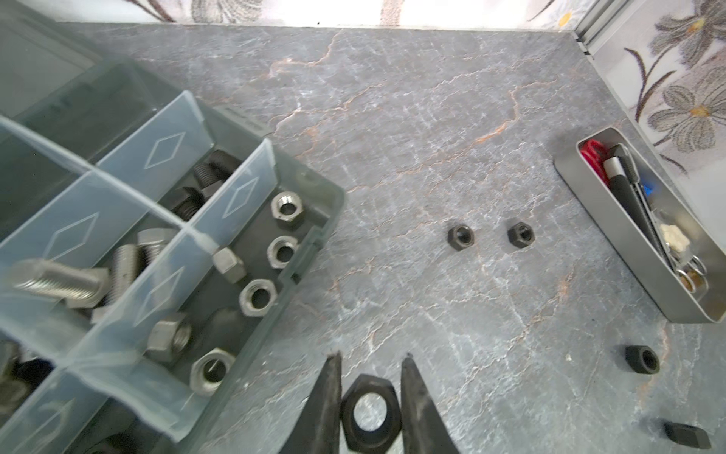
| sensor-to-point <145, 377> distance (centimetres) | 13.8 |
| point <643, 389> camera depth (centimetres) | 22.7 |
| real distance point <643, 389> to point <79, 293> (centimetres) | 43.8 |
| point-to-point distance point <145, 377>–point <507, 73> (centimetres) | 46.4 |
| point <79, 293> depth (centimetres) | 15.2 |
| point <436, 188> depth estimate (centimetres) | 25.9 |
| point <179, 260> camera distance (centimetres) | 14.8 |
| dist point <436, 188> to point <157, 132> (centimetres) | 22.9 |
